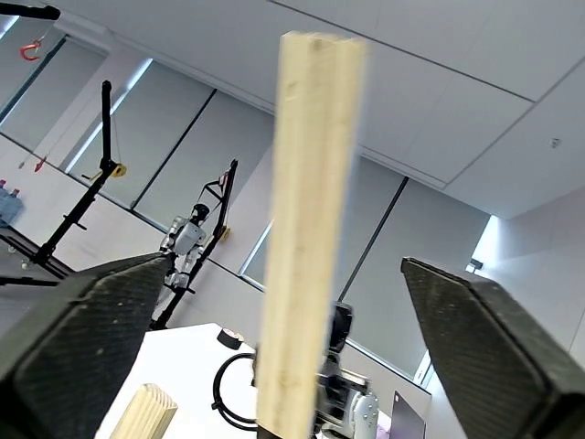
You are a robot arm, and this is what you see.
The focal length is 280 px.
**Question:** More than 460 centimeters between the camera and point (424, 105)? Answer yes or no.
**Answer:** no

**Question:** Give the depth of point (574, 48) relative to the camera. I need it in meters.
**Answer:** It's roughly 1.19 meters from the lens.

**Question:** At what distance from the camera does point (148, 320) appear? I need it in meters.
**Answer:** Roughly 0.09 meters.

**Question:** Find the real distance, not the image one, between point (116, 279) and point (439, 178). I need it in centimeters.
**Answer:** It comes to 284 centimeters.

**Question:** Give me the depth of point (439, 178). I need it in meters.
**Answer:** It's about 2.49 meters away.

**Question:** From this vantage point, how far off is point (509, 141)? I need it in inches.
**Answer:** About 71 inches from the camera.

